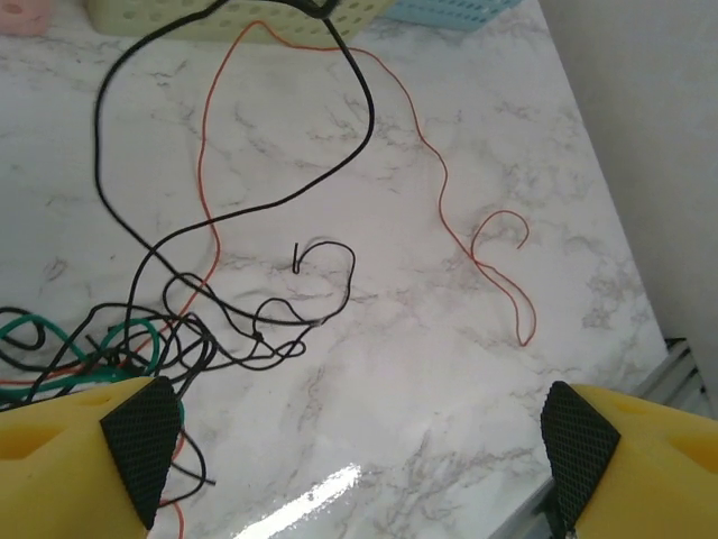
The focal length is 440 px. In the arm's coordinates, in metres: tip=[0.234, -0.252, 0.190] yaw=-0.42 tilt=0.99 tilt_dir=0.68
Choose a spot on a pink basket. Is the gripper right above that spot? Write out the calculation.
Pink basket: pixel (30, 21)
Spot straight below the gripper: (175, 409)
Gap right in the picture ~ -0.105 m
Gap up in the picture ~ 0.192 m
Picture right, in the arm's axes = (cos(yaw), sin(yaw)) = (cos(-0.42), sin(-0.42)) = (0.913, -0.408)
Picture up, in the arm's axes = (-sin(yaw), cos(yaw)) = (0.408, 0.913)
Move = gap right * picture right + gap up * picture up = -0.105 * (0.913, -0.408) + 0.192 * (0.408, 0.913) = (-0.018, 0.218) m
New position = tip + move = (0.234, -0.252) + (-0.018, 0.218) = (0.216, -0.034) m
Distance to move = sqrt((-0.018)**2 + 0.218**2) = 0.219 m
Lined up (within 0.02 m)? 0.219 >= 0.02, so no
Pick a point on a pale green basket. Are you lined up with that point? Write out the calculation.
Pale green basket: pixel (116, 17)
Spot straight below the gripper: (175, 409)
Gap right in the picture ~ -0.069 m
Gap up in the picture ~ 0.211 m
Picture right, in the arm's axes = (cos(yaw), sin(yaw)) = (cos(-0.42), sin(-0.42)) = (0.913, -0.408)
Picture up, in the arm's axes = (-sin(yaw), cos(yaw)) = (0.408, 0.913)
Move = gap right * picture right + gap up * picture up = -0.069 * (0.913, -0.408) + 0.211 * (0.408, 0.913) = (0.023, 0.221) m
New position = tip + move = (0.234, -0.252) + (0.023, 0.221) = (0.257, -0.031) m
Distance to move = sqrt(0.023**2 + 0.221**2) = 0.222 m
Lined up (within 0.02 m)? 0.222 >= 0.02, so no
